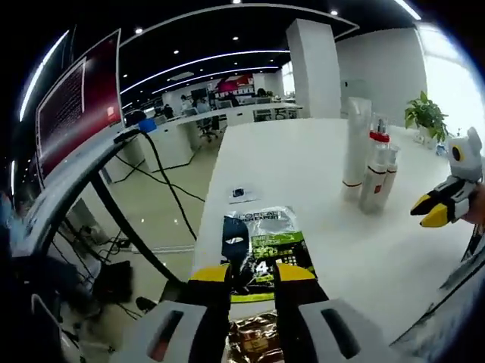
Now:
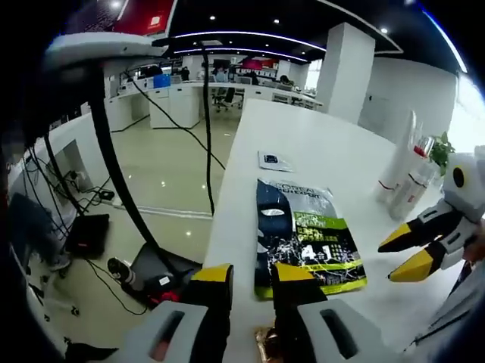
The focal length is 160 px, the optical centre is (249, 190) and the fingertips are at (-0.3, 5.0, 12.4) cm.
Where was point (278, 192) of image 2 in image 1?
[240, 222]
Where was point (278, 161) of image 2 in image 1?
[244, 193]
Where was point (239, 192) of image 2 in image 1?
[212, 228]
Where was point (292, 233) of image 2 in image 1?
[249, 254]
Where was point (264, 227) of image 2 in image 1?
[227, 253]
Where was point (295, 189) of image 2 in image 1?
[256, 216]
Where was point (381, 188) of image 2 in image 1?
[346, 187]
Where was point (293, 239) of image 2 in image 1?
[250, 258]
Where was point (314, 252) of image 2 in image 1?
[267, 266]
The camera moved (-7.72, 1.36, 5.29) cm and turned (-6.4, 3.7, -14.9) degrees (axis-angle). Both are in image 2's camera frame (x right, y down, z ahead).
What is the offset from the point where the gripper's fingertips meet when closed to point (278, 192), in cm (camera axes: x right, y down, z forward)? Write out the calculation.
Match in image 1: (240, 222)
Lens distortion: small
Corrected for the turn = (240, 222) rotated by (6.4, -3.7, 14.9) degrees = (224, 199)
Parallax in x = 224 - 278 = -54 px
Pixels from centre = 224 - 249 = -25 px
Depth = (focal length * move right - pixels from centre * move ahead) / parallax = (160 * (-7.72) - (-25) * 5.29) / (-54) = (-1235.2 - (-132.25)) / (-54) = -1102.95 / (-54) = 20.4 cm
Right of the camera = (x - centre x) * depth / focal length = (278 - 249) * 20.4 / 160 = 3.7 cm
Down from the camera = (y - centre y) * depth / focal length = (192 - 190) * 20.4 / 160 = 0.3 cm
From the fingertips = (right, down, depth) - fingertips = (3.7, 0.3, 20.4) - (-0.3, 5.0, 12.4) = (4.0, -4.7, 8.0) cm
Would the fingertips close on that exact spot? no
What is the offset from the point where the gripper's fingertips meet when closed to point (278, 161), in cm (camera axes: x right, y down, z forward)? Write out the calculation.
Match in image 1: (244, 193)
Lens distortion: small
Corrected for the turn = (244, 193) rotated by (6.4, -3.7, 14.9) degrees = (235, 173)
Parallax in x = 235 - 278 = -43 px
Pixels from centre = 235 - 249 = -14 px
Depth = (focal length * move right - pixels from centre * move ahead) / parallax = (160 * (-7.72) - (-14) * 5.29) / (-43) = (-1235.2 - (-74.06)) / (-43) = -1161.14 / (-43) = 27.0 cm
Right of the camera: about 5.0 cm
Down from the camera: about -5.1 cm
From the fingertips = (right, down, depth) - fingertips = (5.0, -5.1, 27.0) - (-0.3, 5.0, 12.4) = (5.3, -10.1, 14.6) cm
Would the fingertips close on that exact spot? no
